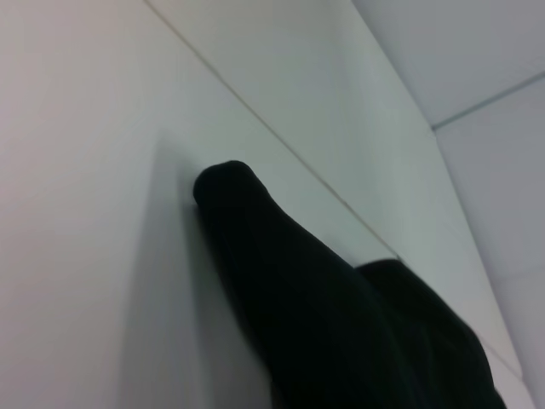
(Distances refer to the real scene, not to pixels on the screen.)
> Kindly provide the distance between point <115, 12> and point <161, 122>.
around 0.058 meters
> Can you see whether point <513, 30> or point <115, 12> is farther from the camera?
point <513, 30>
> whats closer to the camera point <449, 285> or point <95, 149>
point <95, 149>
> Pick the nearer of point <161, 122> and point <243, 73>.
point <161, 122>
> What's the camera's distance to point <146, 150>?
around 0.220 meters
